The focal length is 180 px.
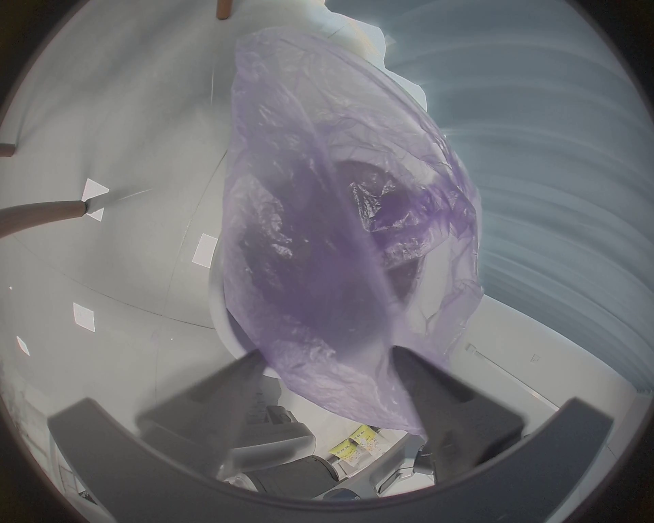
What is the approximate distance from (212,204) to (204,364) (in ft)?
1.264

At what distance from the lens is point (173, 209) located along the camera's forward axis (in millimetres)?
230

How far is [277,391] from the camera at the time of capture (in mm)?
502

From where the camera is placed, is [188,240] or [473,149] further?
[473,149]

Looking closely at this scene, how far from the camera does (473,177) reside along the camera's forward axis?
17.59 inches

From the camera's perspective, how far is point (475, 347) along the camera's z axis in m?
1.354

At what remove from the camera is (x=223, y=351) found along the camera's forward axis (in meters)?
0.368

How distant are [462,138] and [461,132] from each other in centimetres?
2.0

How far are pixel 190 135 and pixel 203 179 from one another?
0.079 meters

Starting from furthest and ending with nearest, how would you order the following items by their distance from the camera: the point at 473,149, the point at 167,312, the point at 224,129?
the point at 473,149, the point at 167,312, the point at 224,129

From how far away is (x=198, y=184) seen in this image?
0.788ft

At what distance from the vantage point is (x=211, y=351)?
351 mm

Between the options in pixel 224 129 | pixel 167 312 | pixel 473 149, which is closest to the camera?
pixel 224 129

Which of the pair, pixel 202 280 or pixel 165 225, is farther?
pixel 202 280

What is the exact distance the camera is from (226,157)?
249mm

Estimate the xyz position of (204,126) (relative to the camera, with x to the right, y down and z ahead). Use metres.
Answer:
(-0.203, -0.226, 0.208)

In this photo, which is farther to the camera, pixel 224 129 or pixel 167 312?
pixel 167 312

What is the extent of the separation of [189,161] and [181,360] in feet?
1.411

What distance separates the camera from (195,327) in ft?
1.032

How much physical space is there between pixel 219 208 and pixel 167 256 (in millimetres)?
129

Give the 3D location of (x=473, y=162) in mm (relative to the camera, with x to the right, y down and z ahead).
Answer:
(463, -318, 410)

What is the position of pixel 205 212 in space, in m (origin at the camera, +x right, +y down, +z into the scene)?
(-0.211, -0.087, 0.264)

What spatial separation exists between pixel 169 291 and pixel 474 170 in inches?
34.35
